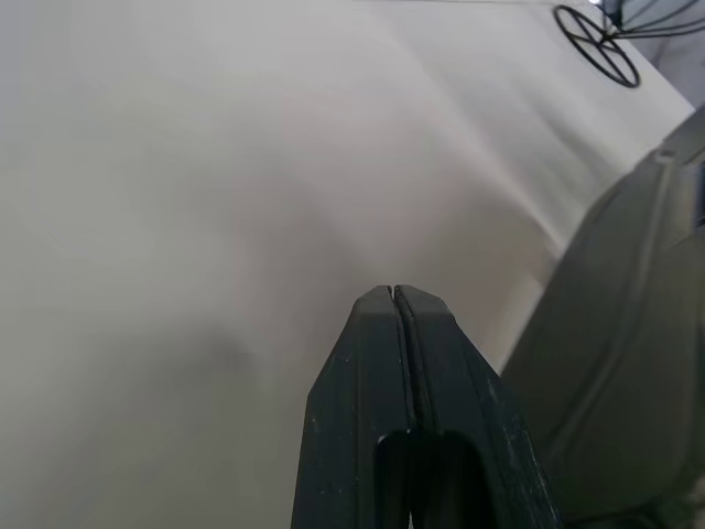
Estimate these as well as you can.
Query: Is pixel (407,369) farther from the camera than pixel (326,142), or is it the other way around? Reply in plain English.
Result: Pixel (326,142) lies farther out.
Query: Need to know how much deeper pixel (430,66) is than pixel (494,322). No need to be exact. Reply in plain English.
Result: Approximately 10 cm.
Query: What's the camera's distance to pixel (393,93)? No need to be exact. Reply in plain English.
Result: Looks like 23 cm.
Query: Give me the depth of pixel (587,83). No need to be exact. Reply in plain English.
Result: Looks like 41 cm.
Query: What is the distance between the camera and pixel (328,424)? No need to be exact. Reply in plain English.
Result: 6 cm.
